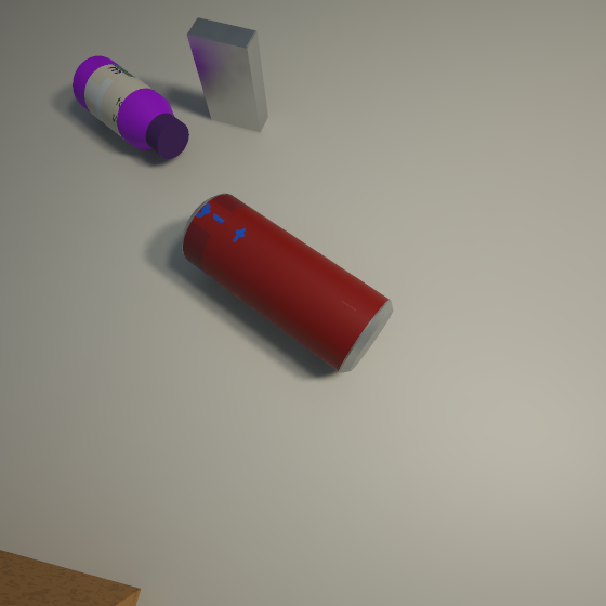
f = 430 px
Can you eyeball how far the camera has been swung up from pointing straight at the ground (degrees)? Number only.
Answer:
22
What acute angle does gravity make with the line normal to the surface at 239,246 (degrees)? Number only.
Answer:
15
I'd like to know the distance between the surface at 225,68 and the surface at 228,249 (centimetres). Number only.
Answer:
14.4
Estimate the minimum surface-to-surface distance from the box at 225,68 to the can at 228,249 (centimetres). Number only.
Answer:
8.7
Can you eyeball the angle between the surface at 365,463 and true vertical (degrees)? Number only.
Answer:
90
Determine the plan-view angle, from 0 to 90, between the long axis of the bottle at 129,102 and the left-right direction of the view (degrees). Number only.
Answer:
41
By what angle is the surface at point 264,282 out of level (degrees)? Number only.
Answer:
36
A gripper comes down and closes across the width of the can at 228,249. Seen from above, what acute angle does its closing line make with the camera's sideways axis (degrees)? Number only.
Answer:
49
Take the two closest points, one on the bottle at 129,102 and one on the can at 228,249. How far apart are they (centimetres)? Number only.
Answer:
7.5
